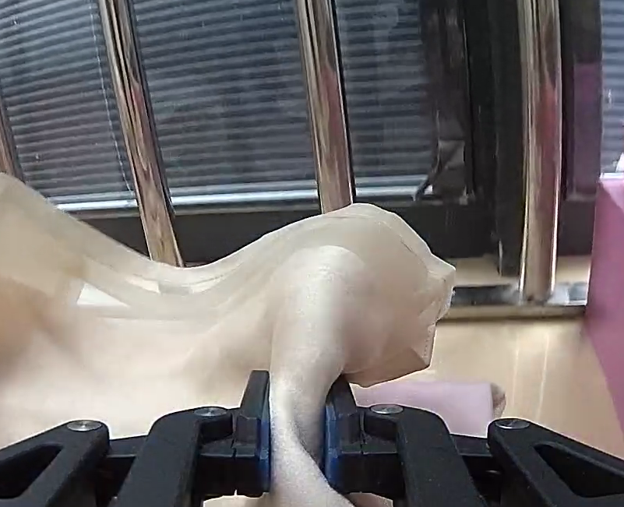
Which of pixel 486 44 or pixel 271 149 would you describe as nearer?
pixel 486 44

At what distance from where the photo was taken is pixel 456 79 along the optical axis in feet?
1.335

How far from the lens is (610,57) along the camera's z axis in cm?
36.6

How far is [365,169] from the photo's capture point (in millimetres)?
448

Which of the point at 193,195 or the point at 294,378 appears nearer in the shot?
the point at 294,378

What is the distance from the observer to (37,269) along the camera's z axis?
0.188 m

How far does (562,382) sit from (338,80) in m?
0.217

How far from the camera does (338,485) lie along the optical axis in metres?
0.093

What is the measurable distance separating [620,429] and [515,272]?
16.0cm

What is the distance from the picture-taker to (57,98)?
0.448 m

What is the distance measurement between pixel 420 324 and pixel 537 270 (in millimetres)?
242

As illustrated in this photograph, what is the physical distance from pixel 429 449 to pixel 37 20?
478 mm

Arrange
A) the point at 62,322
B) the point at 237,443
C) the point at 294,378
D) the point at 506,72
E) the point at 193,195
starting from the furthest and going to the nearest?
the point at 193,195 > the point at 506,72 > the point at 62,322 > the point at 294,378 > the point at 237,443

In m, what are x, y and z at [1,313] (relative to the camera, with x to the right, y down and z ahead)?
(-0.110, 0.022, 0.184)

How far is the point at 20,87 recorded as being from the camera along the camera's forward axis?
1.474ft

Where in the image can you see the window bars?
(315, 7)

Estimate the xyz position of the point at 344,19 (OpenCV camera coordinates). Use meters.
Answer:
(0.025, -0.174, 0.407)

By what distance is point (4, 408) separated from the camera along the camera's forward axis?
179 millimetres
